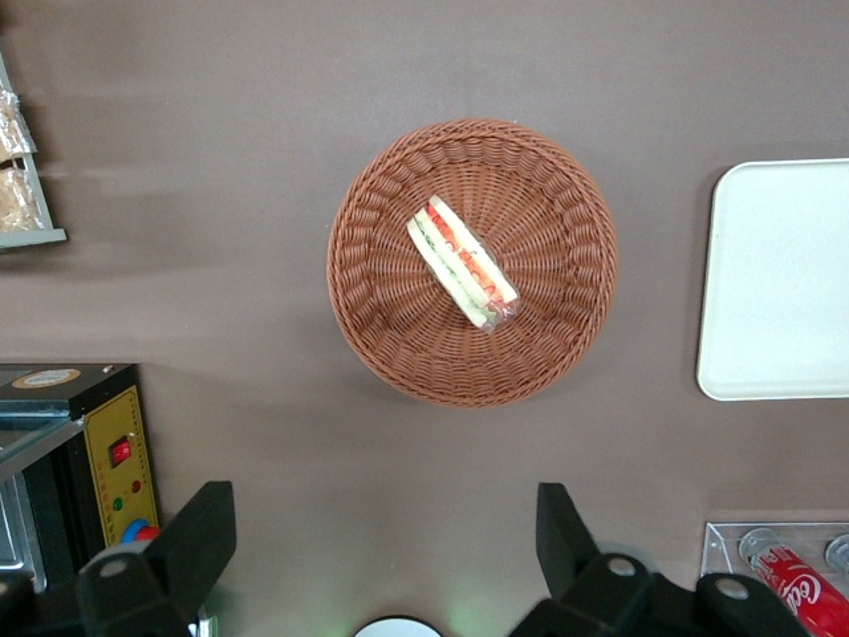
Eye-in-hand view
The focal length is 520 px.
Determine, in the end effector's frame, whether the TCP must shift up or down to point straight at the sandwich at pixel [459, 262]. Up.
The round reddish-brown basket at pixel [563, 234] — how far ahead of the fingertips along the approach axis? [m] 0.406 m.
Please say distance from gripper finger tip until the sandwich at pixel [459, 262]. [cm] 34.2 cm.
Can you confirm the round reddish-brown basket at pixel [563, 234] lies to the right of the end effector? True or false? True.
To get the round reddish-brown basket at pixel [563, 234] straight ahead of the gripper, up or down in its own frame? Up.
